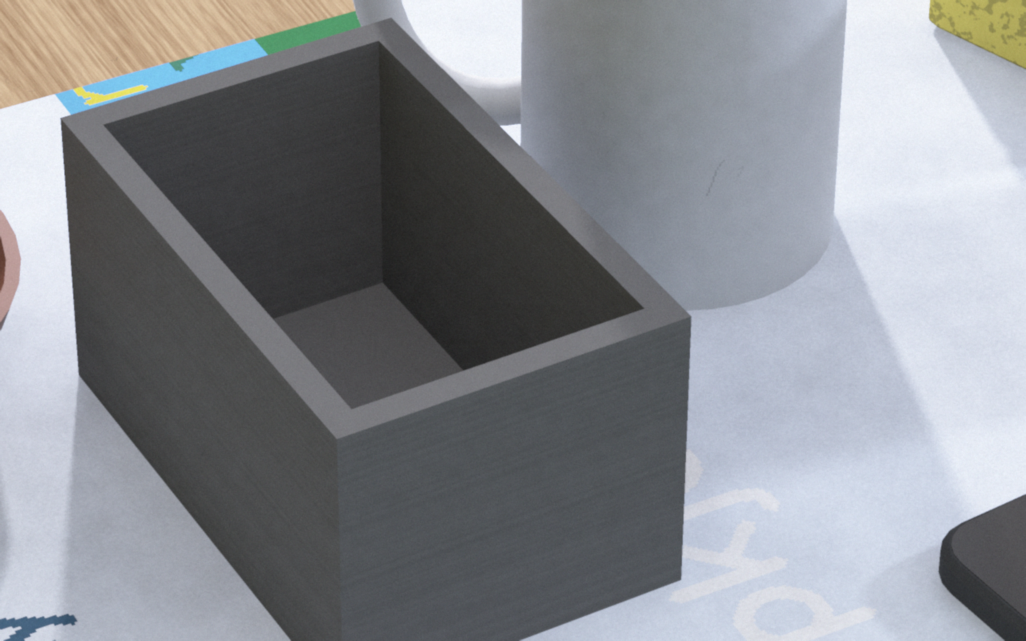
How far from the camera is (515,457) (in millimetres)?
760

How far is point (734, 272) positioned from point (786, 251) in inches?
0.50

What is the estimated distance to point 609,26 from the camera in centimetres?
83.2

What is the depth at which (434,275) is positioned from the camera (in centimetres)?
84.6

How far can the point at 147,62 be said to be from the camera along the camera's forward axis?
2.622m

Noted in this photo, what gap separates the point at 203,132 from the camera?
82.5cm

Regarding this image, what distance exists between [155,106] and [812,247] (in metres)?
0.147

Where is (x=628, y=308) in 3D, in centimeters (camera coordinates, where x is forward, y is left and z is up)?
(77.1, -2.1, 0.2)

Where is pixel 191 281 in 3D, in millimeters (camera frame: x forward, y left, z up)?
(776, 59, 7)

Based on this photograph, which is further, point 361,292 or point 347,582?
point 361,292

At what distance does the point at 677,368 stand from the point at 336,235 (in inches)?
4.46

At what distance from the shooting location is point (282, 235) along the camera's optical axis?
0.850m

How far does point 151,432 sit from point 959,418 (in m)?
0.160

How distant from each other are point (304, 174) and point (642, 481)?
0.109 m

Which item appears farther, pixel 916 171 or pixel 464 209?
pixel 916 171

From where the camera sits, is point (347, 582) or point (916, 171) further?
point (916, 171)

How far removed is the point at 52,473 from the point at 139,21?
6.079ft

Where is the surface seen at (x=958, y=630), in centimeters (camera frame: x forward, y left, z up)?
(79.0, -8.3, -5.8)

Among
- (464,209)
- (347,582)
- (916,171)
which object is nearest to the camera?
(347,582)

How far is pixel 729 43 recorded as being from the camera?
2.726ft

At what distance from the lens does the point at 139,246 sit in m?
0.795

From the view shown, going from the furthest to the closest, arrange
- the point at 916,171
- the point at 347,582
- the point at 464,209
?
the point at 916,171 > the point at 464,209 > the point at 347,582

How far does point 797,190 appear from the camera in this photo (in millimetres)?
863
